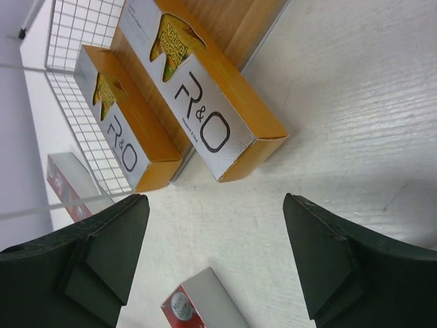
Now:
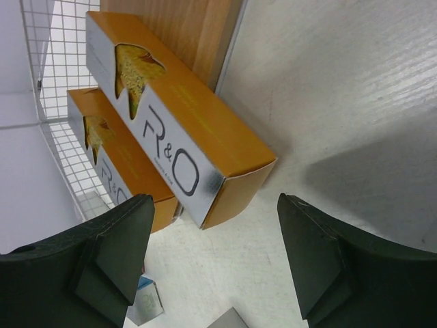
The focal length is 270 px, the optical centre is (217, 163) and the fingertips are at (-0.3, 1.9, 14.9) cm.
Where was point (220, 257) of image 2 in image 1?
[207, 221]
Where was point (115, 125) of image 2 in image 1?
[127, 87]
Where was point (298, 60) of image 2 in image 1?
[318, 62]
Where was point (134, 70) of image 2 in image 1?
[178, 39]
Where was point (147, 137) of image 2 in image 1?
[178, 99]
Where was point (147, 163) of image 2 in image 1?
[157, 126]
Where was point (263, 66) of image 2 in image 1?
[288, 61]
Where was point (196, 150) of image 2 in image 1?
[233, 113]
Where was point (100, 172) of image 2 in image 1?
[107, 128]
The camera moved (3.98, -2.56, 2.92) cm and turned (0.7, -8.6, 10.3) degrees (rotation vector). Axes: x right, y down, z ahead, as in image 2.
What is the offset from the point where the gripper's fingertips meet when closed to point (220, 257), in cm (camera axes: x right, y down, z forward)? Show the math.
Match in image 1: (207, 221)
Lens distortion: small
Without the rotation = (207, 221) rotated by (-0.7, 8.6, -10.3) degrees = (258, 222)
Parallax in x = 258 - 220 = 38 px
Pixels from centre = 258 - 217 = 41 px
Depth = (focal length × move right - pixels from centre × move ahead) / parallax = (270 × 3.98 - 41 × 2.92) / 38 = (1074.6 - 119.72) / 38 = 954.88 / 38 = 25.1 cm
Right of the camera = (x - centre x) × depth / focal length = (220 - 217) × 25.1 / 270 = 0.3 cm
Down from the camera = (y - centre y) × depth / focal length = (257 - 163) × 25.1 / 270 = 8.7 cm
From the fingertips = (right, down, depth) - fingertips = (0.3, 8.7, 25.1) - (-0.3, 1.9, 14.9) = (0.6, 6.8, 10.2) cm
Between the fingers? no
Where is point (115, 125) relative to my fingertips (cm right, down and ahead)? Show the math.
Match in image 1: (127, 87)
Lens distortion: small
Without the rotation = (127, 87) rotated by (-0.7, 8.6, -10.3) degrees = (159, 107)
Parallax in x = 159 - 115 = 44 px
Pixels from centre = 159 - 217 = -58 px
Depth = (focal length × move right - pixels from centre × move ahead) / parallax = (270 × 3.98 - (-58) × 2.92) / 44 = (1074.6 - (-169.36)) / 44 = 1243.96 / 44 = 28.3 cm
Right of the camera = (x - centre x) × depth / focal length = (115 - 217) × 28.3 / 270 = -10.7 cm
Down from the camera = (y - centre y) × depth / focal length = (125 - 163) × 28.3 / 270 = -4.0 cm
From the fingertips = (right, down, depth) - fingertips = (-10.7, -4.0, 28.3) - (-0.3, 1.9, 14.9) = (-10.4, -5.9, 13.4) cm
Between the fingers? no
